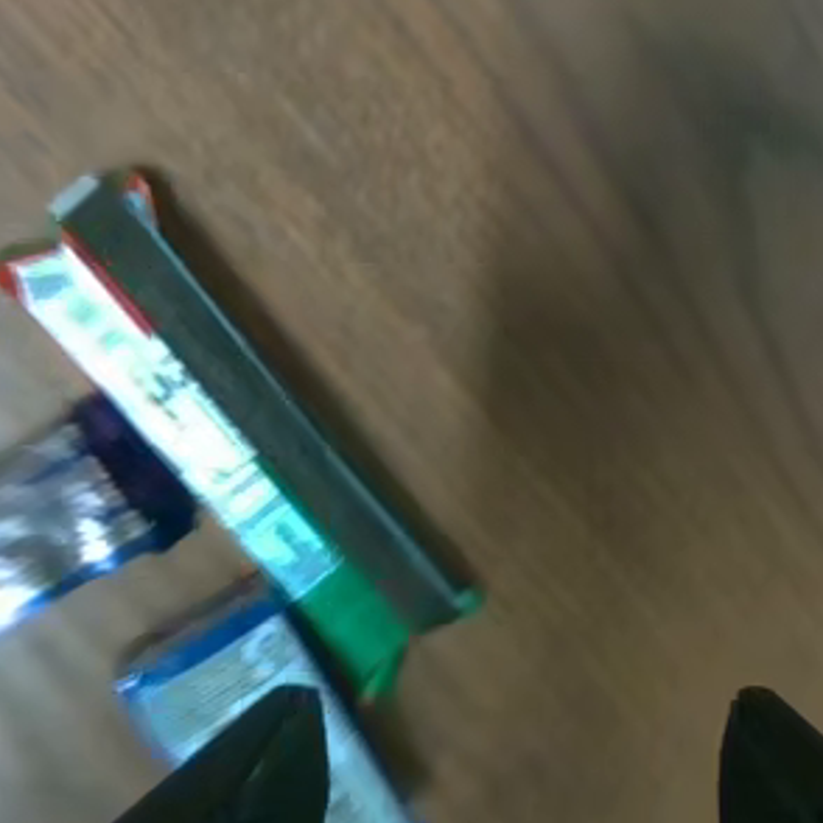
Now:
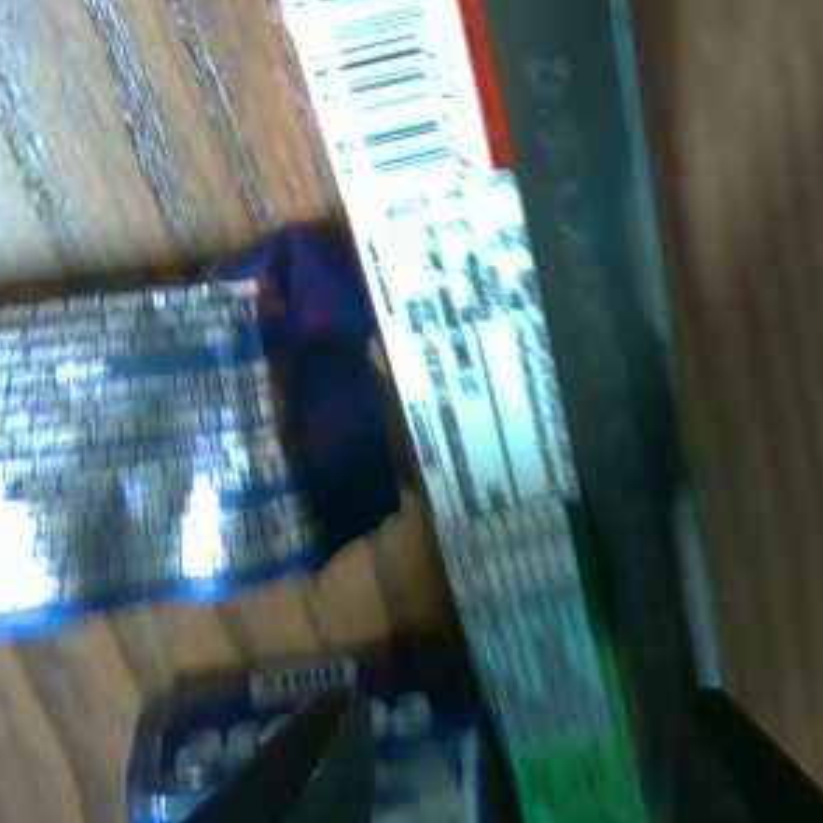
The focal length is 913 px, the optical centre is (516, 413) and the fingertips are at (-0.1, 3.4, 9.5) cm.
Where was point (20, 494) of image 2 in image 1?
[9, 554]
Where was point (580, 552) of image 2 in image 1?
[275, 480]
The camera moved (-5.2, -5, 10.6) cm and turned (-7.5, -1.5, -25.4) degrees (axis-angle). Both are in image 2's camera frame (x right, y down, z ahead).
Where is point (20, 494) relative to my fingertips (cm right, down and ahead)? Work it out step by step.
In image 1: (9, 554)
Lens distortion: small
Without the rotation = (9, 554) rotated by (7.5, 1.5, 25.4) degrees = (52, 213)
Shift in y = 213 - 494 = -281 px
Pixels from centre = 213 - 413 = -200 px
Depth = (focal length · move down - pixels from centre · move ahead) / shift = (913 · (-5) - (-200) · 10.6) / (-281) = (-4565 - (-2120)) / (-281) = -2445 / (-281) = 8.7 cm
Right of the camera = (x - centre x) · depth / focal length = (20 - 516) · 8.7 / 913 = -4.7 cm
Down from the camera = (y - centre y) · depth / focal length = (494 - 413) · 8.7 / 913 = 0.8 cm
From the fingertips = (right, down, depth) - fingertips = (-4.7, 0.8, 8.7) - (-0.1, 3.4, 9.5) = (-4.6, -2.6, -0.8) cm
Between the fingers? no
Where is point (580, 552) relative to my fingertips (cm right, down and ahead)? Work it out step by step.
In image 1: (275, 480)
Lens distortion: small
Without the rotation = (275, 480) rotated by (7.5, 1.5, 25.4) degrees = (319, 259)
Shift in y = 259 - 552 = -293 px
Pixels from centre = 259 - 413 = -154 px
Depth = (focal length · move down - pixels from centre · move ahead) / shift = (913 · (-5) - (-154) · 10.6) / (-293) = (-4565 - (-1632.4)) / (-293) = -2932.6 / (-293) = 10.0 cm
Right of the camera = (x - centre x) · depth / focal length = (580 - 516) · 10.0 / 913 = 0.7 cm
Down from the camera = (y - centre y) · depth / focal length = (552 - 413) · 10.0 / 913 = 1.5 cm
From the fingertips = (right, down, depth) - fingertips = (0.7, 1.5, 10.0) - (-0.1, 3.4, 9.5) = (0.8, -1.9, 0.5) cm
Between the fingers? maybe
